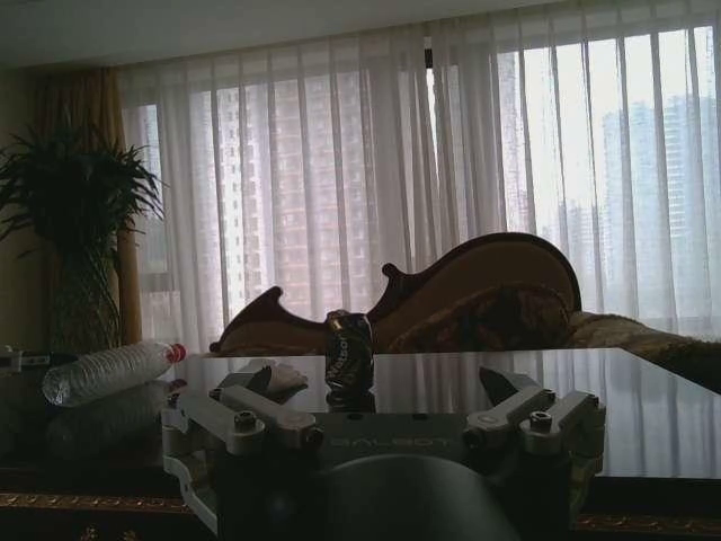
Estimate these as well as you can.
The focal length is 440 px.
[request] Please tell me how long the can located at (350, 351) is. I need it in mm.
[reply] I'd say 95 mm.
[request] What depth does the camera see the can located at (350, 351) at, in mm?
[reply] Approximately 532 mm.
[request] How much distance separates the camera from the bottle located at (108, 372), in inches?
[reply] Looks like 22.8 in.
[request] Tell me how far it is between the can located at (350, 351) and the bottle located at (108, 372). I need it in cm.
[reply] Looks like 32.8 cm.
